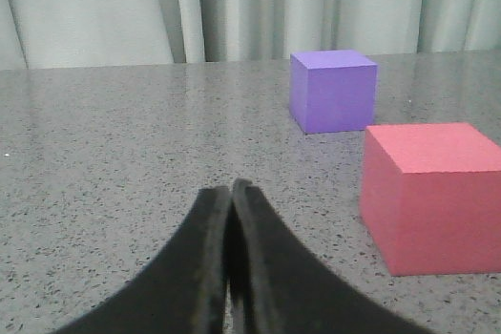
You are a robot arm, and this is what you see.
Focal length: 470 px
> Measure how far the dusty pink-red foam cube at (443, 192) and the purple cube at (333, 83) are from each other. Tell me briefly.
0.185 metres or so.
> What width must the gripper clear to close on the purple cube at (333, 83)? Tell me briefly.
It measures about 0.078 metres.
